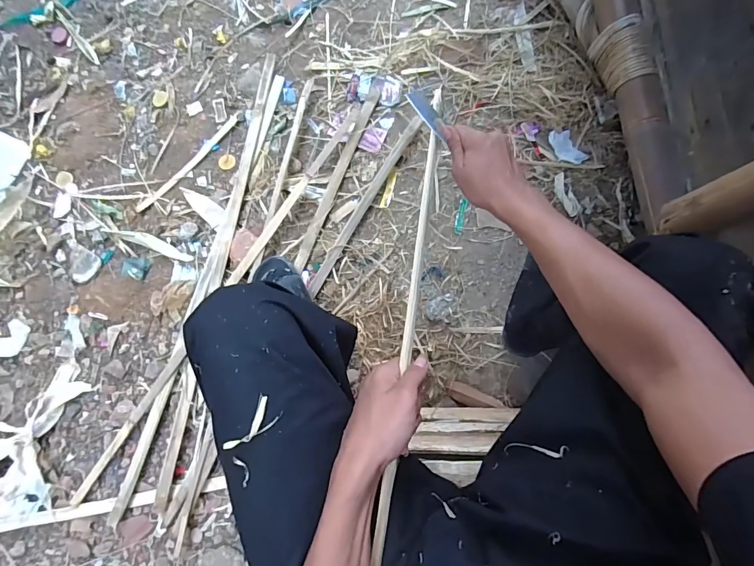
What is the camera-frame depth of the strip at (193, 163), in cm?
93.8
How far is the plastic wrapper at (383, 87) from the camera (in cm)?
93.0
